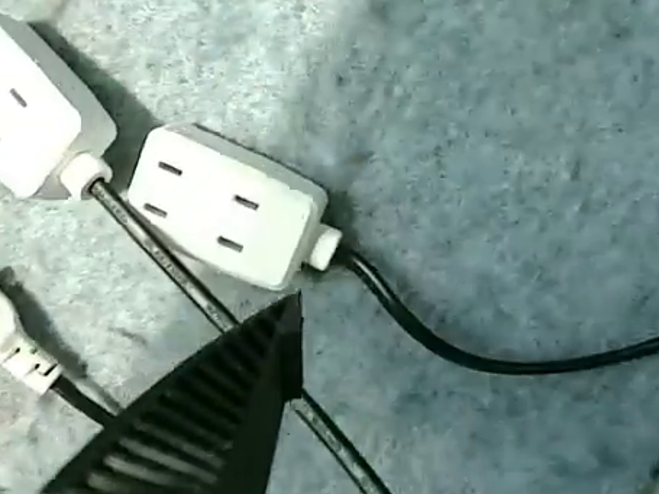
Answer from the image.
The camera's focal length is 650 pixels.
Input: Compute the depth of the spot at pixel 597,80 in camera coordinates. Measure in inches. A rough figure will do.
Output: 7
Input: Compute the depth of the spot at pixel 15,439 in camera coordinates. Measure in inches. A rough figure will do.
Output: 8
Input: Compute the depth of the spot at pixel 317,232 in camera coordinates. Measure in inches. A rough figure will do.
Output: 7
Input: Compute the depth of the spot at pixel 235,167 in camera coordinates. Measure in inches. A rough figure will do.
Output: 7
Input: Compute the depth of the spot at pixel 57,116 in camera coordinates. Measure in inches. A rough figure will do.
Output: 7
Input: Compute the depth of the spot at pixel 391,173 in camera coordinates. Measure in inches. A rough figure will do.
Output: 7
